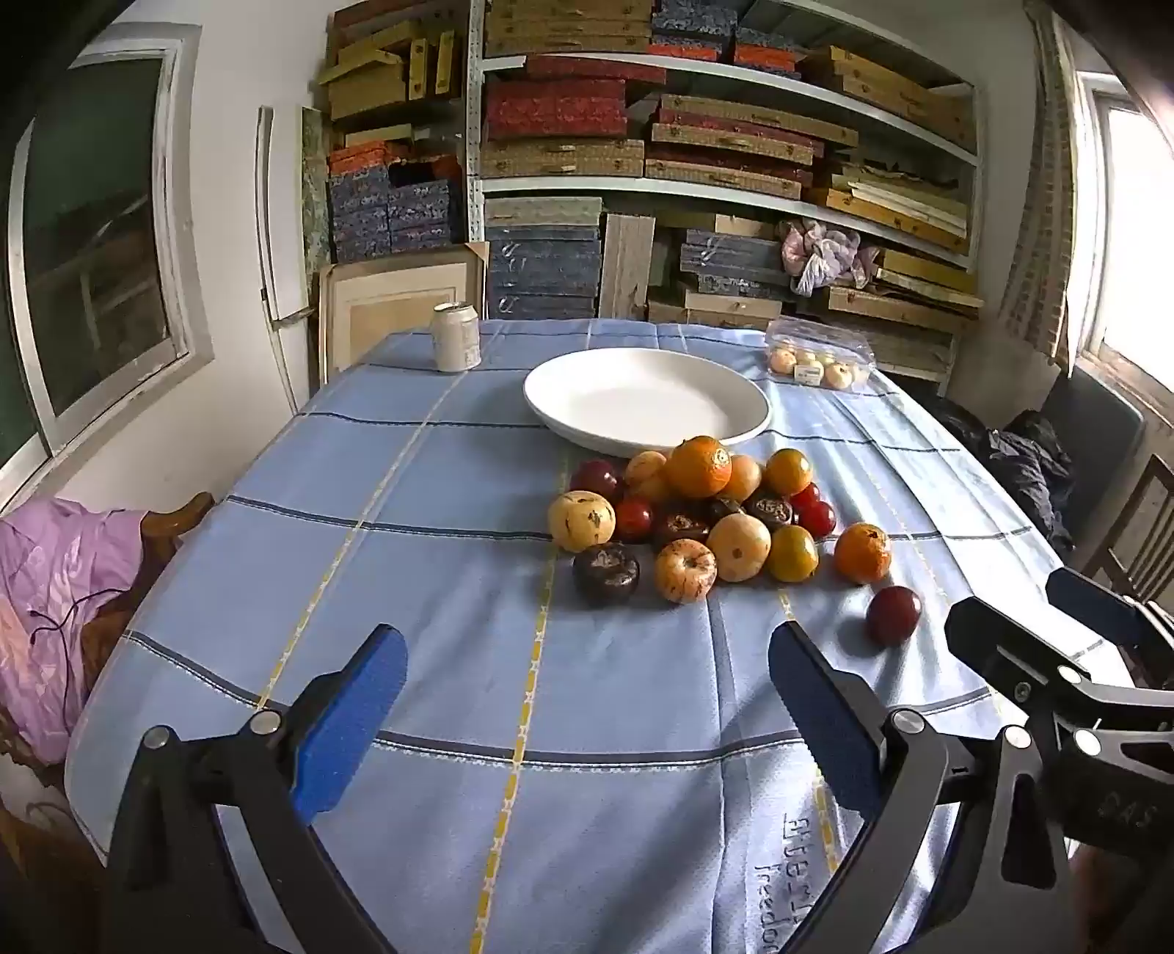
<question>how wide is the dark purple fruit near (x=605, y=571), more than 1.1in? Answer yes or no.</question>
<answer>yes</answer>
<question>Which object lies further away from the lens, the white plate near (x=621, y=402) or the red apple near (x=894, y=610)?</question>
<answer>white plate</answer>
